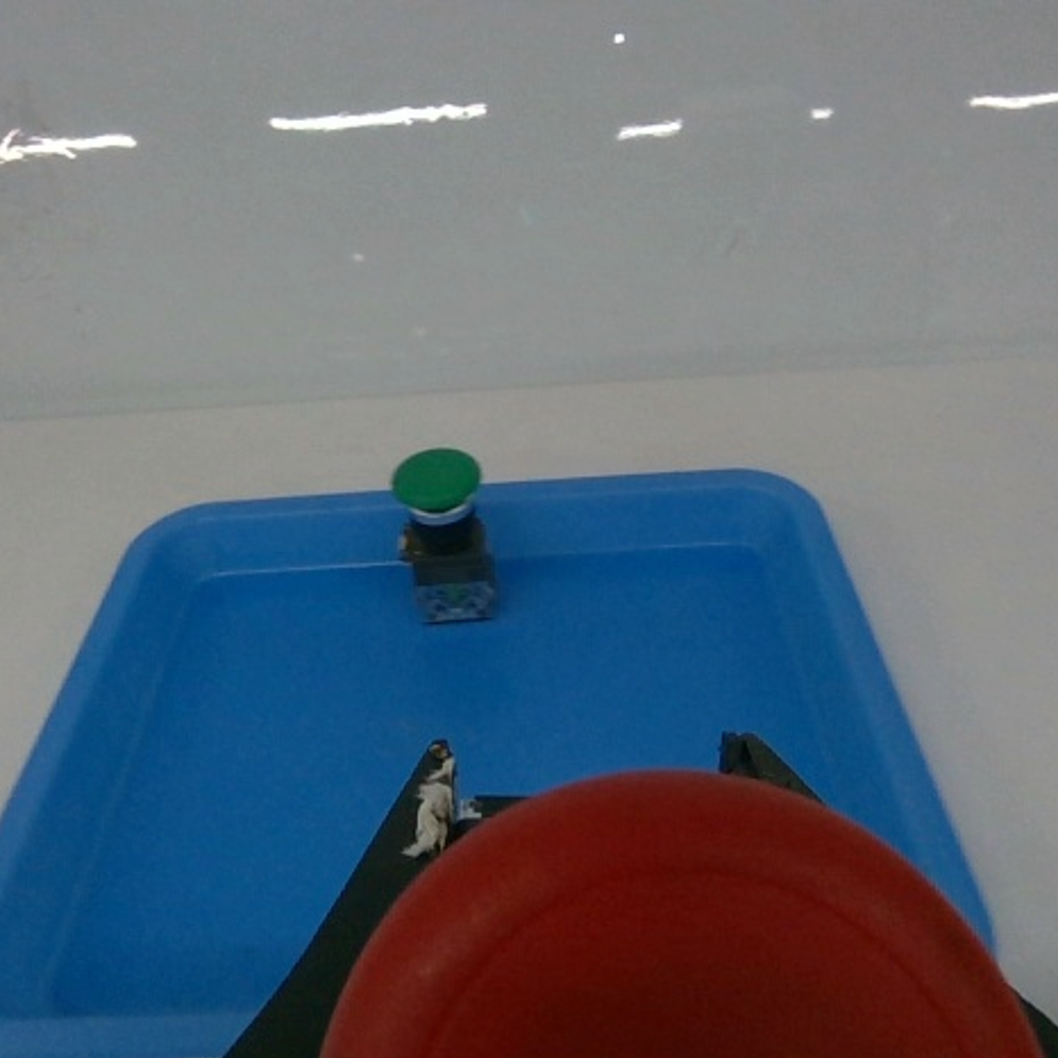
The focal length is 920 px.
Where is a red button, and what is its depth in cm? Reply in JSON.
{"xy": [684, 943], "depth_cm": 6.5}
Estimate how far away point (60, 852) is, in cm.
32.9
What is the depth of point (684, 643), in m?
0.395
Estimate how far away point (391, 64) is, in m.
0.512
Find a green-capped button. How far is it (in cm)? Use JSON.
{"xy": [446, 530], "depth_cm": 37.6}
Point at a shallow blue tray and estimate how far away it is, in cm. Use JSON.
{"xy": [107, 795], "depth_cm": 35.7}
